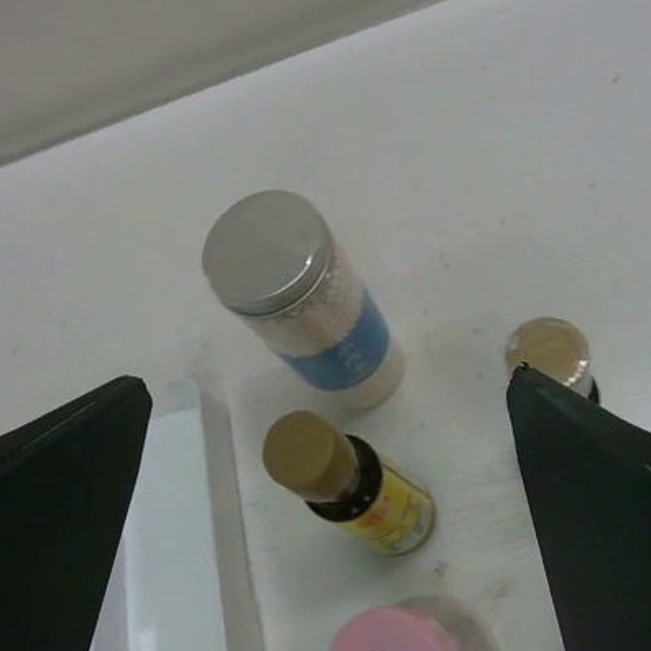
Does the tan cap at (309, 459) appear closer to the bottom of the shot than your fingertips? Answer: Yes.
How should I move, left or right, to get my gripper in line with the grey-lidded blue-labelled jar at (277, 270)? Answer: Left, that's it.
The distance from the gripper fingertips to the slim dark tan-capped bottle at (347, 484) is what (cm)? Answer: The slim dark tan-capped bottle at (347, 484) is 11.1 centimetres away.
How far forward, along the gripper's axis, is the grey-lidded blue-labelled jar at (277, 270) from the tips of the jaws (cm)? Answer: It's 10.7 centimetres.
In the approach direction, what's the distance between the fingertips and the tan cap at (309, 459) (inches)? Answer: 1.0 inches more.
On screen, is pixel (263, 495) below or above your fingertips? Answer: Pixel (263, 495) appears below the fingertips in the image.
